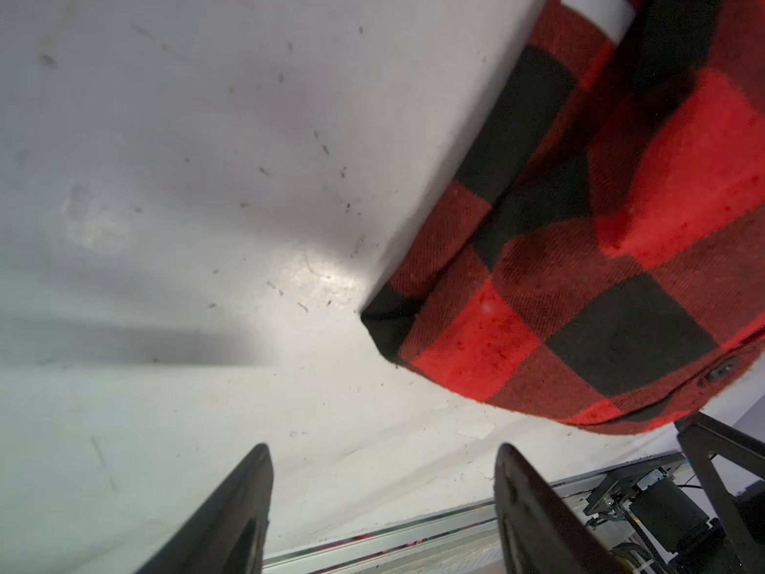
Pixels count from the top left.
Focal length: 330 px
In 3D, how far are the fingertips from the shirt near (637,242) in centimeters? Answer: It's 8.9 cm.
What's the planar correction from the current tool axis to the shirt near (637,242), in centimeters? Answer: It's 6.6 cm to the right and 5.7 cm up.
